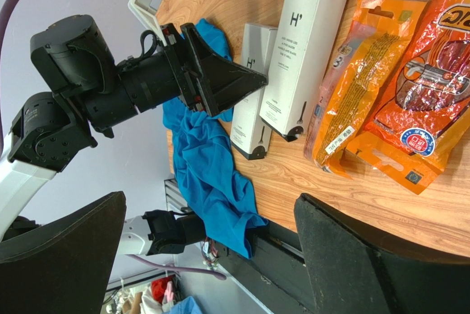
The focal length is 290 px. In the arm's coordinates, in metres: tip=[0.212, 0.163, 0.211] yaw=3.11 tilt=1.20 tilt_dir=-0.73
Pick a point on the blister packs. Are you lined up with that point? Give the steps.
Blister packs: at (439, 88)
Spot straight below the gripper: (416, 156)
Error right in the image ≈ 0.012 m
Error up in the image ≈ 0.052 m
Image right, in the arm's axes = (cos(yaw), sin(yaw)) = (cos(3.11), sin(3.11)) = (-1.000, 0.032)
Image up, in the arm's axes = (-sin(yaw), cos(yaw)) = (-0.032, -1.000)
Move = error right × image right + error up × image up = 0.012 × (-1.000, 0.032) + 0.052 × (-0.032, -1.000) = (-0.014, -0.052) m
New position = tip + move = (0.212, 0.163) + (-0.014, -0.052) = (0.198, 0.111) m
Length of the move = √((-0.014)² + (-0.052)²) = 0.054 m
Lined up (within 0.02 m)? 0.054 ≥ 0.02, so no
